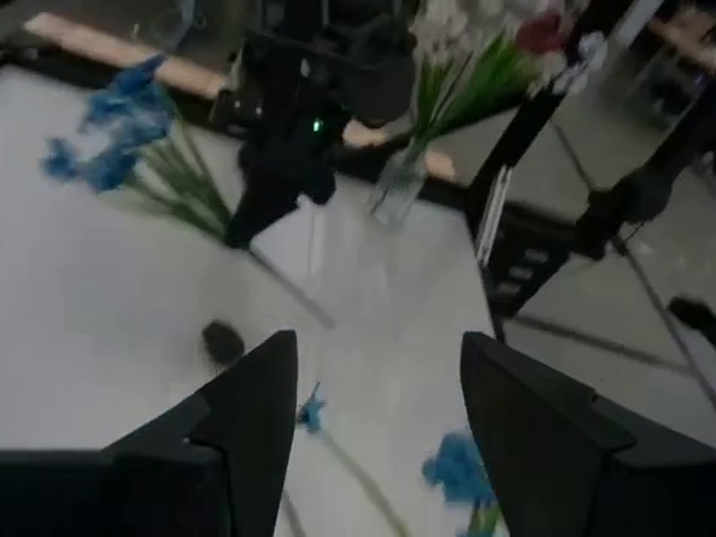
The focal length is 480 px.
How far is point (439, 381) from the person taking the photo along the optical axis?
557 mm

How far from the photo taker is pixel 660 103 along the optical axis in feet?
16.104

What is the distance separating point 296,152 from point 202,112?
42.9 cm

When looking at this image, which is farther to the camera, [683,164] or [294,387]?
[683,164]

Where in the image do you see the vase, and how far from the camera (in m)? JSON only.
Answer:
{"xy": [400, 185], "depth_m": 0.690}

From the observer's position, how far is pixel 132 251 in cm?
52.0

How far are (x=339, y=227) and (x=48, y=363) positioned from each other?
394 mm

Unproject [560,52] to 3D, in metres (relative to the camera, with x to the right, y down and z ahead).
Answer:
(0.203, -0.217, 0.492)

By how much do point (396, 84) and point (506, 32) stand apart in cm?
21.7

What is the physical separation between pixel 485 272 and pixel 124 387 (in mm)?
522

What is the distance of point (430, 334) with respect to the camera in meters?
0.603

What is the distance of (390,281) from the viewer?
64.5 cm

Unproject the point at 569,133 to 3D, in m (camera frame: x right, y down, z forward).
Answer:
(1.689, -1.081, 3.928)

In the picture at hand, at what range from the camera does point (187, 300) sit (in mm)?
504

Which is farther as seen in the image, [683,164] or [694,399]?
[694,399]

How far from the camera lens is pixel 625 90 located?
521.8cm

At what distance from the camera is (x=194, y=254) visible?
21.65 inches

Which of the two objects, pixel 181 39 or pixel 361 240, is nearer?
pixel 361 240
